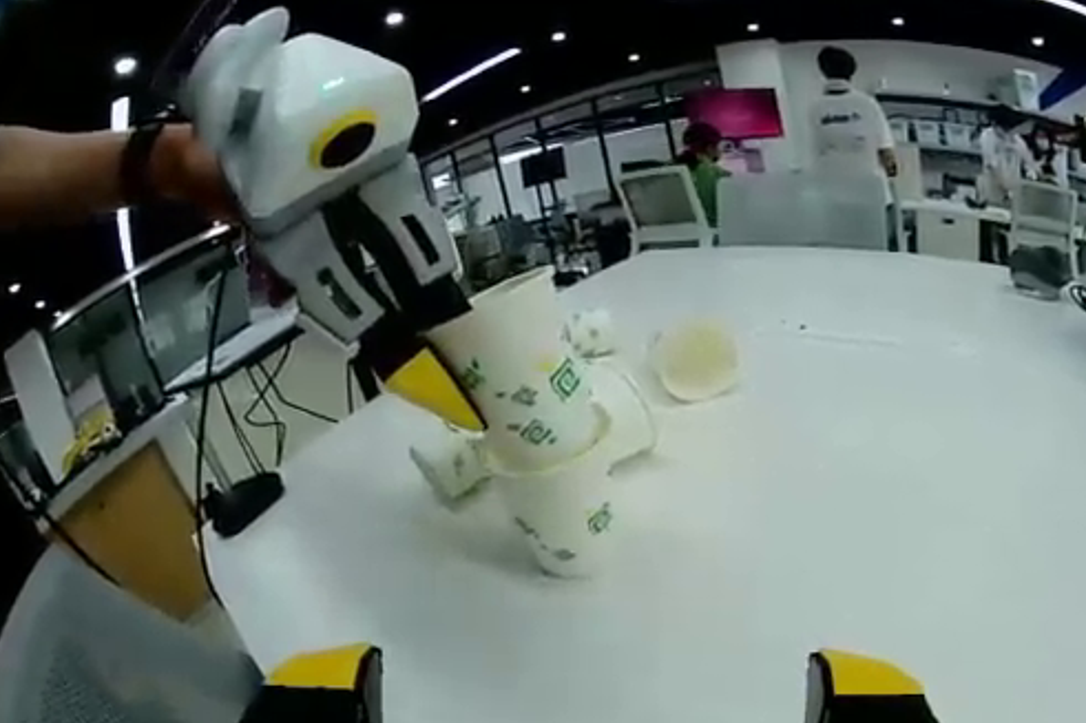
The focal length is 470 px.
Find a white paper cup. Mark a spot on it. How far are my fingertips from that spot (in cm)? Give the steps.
Where the fingertips would meet: at (628, 621), depth ≈ 12.8 cm
White paper cup: at (560, 505), depth ≈ 23.2 cm
Ahead = object depth - fingertip depth = 23.2 - 12.8 = 10.4 cm
Right of the fingertips ≈ -2.6 cm
Down from the fingertips ≈ -1.8 cm
Total distance = √(ahead² + right² + down²) = √(10.4² + (-2.6)² + (-1.8)²) = 10.9 cm
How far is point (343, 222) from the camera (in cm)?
17.2
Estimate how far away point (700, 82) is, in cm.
406.1
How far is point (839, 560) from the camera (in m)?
0.229
